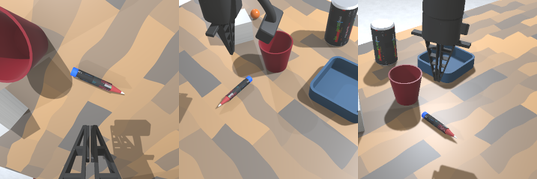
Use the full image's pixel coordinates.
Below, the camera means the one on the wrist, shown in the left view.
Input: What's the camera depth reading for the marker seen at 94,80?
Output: about 19.8 cm
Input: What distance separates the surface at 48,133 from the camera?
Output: about 28.4 cm
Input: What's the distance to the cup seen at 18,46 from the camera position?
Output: about 18.9 cm
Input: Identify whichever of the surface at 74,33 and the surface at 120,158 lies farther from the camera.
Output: the surface at 120,158
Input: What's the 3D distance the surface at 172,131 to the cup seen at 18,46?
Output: about 35.8 cm
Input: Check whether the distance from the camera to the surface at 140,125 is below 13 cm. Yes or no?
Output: no
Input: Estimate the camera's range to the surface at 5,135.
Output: about 29.7 cm
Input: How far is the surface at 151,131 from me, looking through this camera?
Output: about 26.4 cm
